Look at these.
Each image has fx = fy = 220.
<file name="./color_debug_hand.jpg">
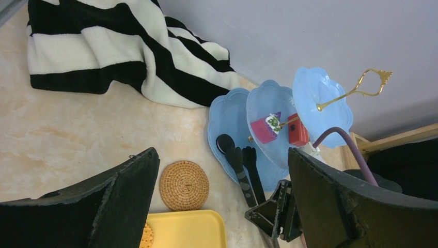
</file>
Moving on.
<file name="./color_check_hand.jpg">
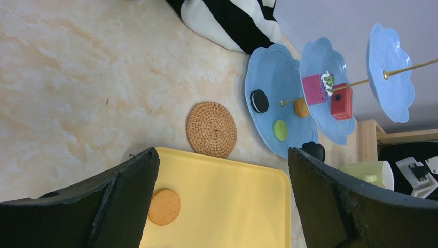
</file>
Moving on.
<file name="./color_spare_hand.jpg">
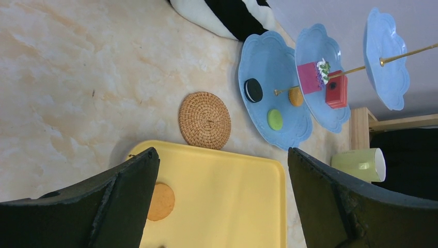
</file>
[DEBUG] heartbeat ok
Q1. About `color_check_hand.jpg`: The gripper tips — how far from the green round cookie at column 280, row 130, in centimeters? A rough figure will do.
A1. About 34cm.

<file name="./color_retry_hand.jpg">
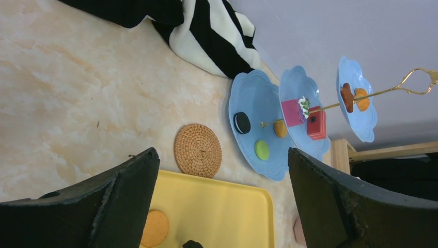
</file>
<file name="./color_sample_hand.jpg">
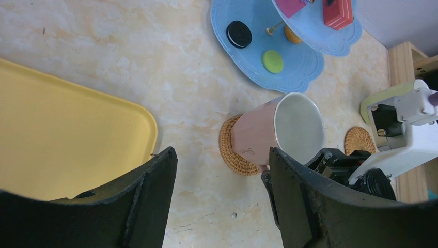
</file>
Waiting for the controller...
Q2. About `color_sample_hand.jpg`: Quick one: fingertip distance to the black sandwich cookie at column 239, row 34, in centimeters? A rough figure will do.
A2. The black sandwich cookie at column 239, row 34 is 28cm away.

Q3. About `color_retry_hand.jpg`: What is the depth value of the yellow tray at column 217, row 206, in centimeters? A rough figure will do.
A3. 37cm or so.

